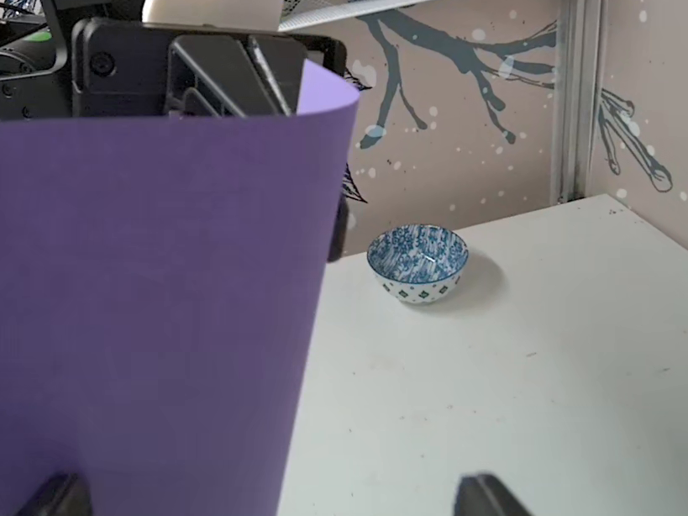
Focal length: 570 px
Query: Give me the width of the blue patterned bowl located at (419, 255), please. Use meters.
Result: Looks like 0.12 m.
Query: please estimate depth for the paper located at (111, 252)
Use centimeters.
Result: Maybe 8 cm.
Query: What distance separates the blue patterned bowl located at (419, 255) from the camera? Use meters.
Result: Somewhere near 0.73 m.
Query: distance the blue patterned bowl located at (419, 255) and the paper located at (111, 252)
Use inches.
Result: It comes to 28 in.
